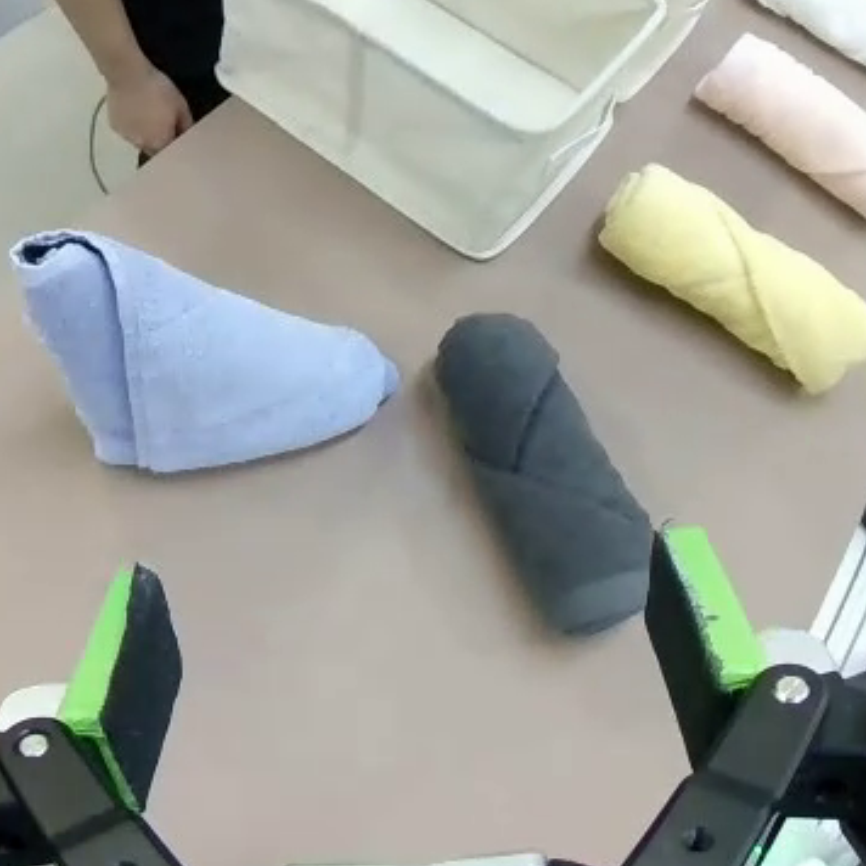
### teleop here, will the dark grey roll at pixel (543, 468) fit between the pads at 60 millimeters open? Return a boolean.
False

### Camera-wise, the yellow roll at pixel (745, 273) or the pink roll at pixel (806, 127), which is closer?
The yellow roll, it seems.

